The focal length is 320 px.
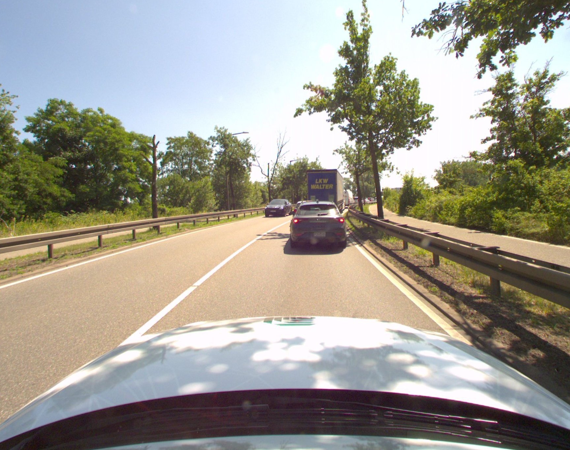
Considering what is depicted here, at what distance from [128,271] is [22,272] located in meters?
2.09

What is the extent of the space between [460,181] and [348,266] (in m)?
24.1

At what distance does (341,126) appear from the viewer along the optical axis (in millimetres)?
15391

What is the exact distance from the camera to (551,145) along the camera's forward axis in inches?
499

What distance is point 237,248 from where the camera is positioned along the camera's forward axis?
32.3ft

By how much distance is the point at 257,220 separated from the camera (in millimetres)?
24273

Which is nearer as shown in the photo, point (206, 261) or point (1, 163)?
point (206, 261)

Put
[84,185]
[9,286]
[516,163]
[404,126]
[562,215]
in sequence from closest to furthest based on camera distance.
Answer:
[9,286]
[562,215]
[516,163]
[404,126]
[84,185]

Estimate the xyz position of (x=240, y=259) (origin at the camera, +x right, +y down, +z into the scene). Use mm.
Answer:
(-1101, 837, 8131)

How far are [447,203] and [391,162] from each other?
1120 centimetres

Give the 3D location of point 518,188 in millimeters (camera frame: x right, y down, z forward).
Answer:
(8349, -1317, 11281)

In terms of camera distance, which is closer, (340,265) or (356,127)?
(340,265)

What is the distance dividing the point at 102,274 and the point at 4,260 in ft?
13.4

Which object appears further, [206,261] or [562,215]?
[562,215]

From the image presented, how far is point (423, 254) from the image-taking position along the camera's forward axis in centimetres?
752

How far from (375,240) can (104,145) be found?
30258 mm

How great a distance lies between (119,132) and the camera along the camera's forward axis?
29.5 meters

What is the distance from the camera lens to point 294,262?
7767 millimetres

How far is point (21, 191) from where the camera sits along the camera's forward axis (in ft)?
70.0

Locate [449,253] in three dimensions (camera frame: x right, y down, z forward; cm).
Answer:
(256, 43, 500)

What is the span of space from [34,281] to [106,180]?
32.6 meters

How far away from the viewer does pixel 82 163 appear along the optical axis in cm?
2854

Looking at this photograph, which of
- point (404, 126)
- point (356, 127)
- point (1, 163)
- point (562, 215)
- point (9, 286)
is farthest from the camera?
point (1, 163)
